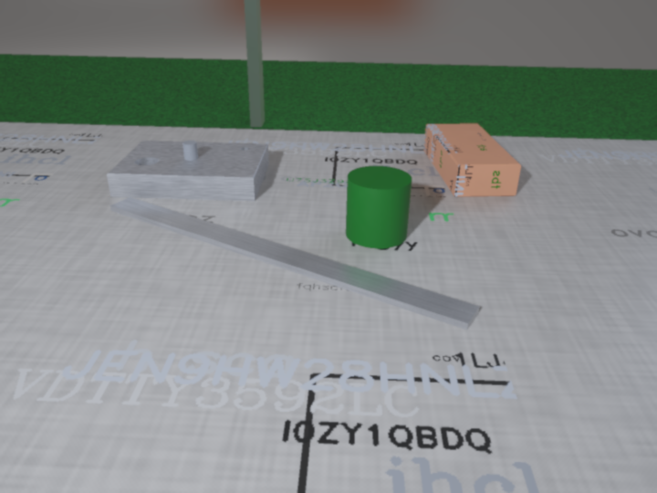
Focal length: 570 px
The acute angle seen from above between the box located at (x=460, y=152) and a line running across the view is 86°.
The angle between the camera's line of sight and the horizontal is 28°.
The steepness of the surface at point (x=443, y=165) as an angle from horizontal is 90°.
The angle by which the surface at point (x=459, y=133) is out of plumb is 90°.
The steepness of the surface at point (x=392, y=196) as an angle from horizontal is 90°.
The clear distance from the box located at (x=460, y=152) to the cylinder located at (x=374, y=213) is 5.4cm.
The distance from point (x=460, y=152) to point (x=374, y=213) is 10.5cm.
